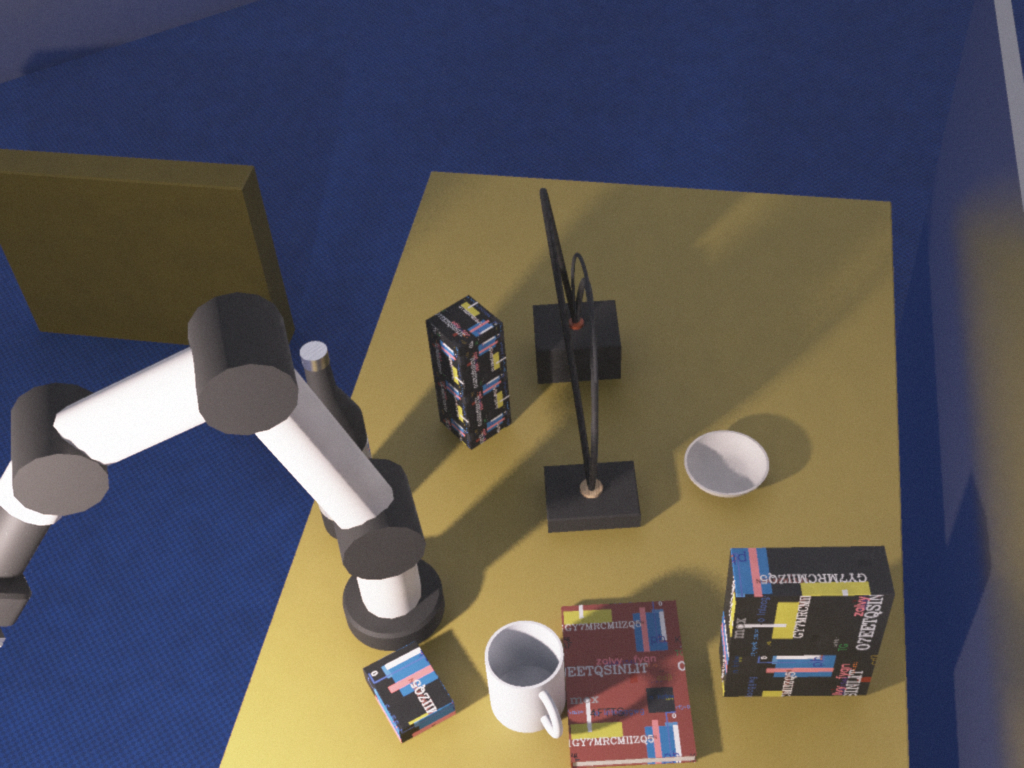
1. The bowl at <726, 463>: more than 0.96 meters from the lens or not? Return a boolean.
True
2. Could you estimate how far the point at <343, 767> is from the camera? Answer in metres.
Approx. 1.39 meters
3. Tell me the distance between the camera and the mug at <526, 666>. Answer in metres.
Approx. 1.46 meters
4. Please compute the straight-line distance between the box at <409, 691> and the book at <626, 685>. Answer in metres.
Approx. 0.24 meters
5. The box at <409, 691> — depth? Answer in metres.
Approx. 1.42 meters
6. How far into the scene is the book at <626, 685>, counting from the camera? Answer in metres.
Approx. 1.42 meters
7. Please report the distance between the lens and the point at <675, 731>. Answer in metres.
Approx. 1.38 meters
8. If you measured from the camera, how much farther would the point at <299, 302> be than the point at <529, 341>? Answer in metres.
Approx. 1.38 meters
